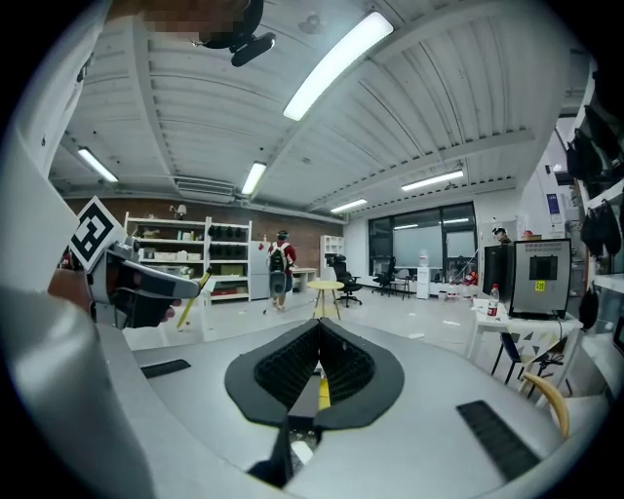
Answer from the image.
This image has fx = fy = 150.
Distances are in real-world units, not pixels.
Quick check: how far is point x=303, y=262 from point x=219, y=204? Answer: around 317.5 centimeters
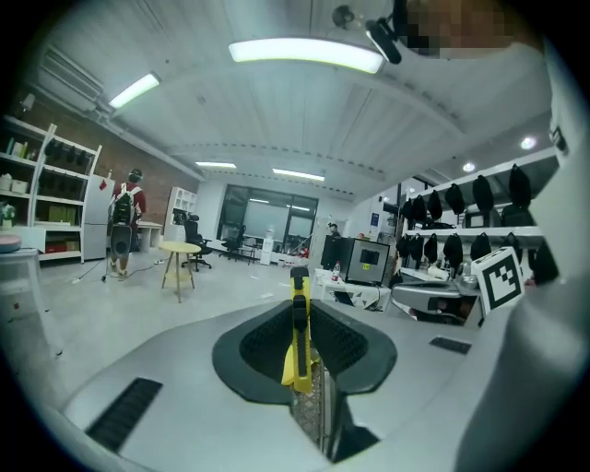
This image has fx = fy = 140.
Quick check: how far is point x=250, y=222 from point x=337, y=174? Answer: around 335.5 centimeters
